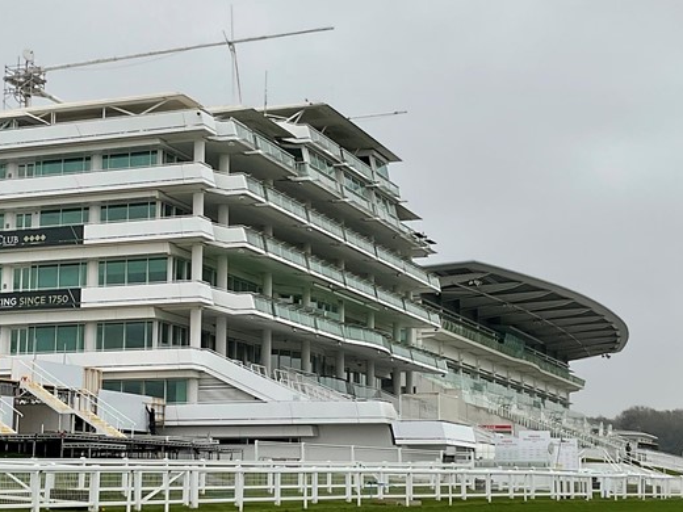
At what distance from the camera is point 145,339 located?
64466 millimetres

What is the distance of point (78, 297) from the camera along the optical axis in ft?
213

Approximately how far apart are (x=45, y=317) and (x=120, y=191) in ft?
24.6

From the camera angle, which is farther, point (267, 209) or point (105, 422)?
point (267, 209)

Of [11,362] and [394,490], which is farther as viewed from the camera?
[11,362]

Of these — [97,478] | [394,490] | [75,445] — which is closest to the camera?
[97,478]

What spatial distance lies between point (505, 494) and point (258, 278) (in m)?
38.0

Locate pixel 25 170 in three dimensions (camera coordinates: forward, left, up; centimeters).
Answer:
(6824, 1640, 447)

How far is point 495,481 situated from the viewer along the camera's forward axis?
156ft

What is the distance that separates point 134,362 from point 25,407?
7.77 m

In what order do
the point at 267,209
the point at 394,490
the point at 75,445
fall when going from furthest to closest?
the point at 267,209 → the point at 75,445 → the point at 394,490

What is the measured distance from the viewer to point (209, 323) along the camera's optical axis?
227ft

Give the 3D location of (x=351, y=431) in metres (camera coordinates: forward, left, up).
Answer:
(63.05, -0.47, -8.35)

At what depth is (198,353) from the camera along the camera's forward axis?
63682 mm

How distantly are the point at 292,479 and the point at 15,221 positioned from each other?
31.2 meters

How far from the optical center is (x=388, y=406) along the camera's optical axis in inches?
2473

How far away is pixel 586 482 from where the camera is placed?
146 ft

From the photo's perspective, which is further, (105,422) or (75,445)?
(105,422)

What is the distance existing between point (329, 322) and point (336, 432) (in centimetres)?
1236

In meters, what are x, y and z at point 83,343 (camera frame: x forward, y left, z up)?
(65.36, 12.81, -4.34)

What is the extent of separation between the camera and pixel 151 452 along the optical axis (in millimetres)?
53492

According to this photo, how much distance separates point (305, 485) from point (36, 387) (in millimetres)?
27955

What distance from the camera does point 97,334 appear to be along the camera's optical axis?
2572 inches
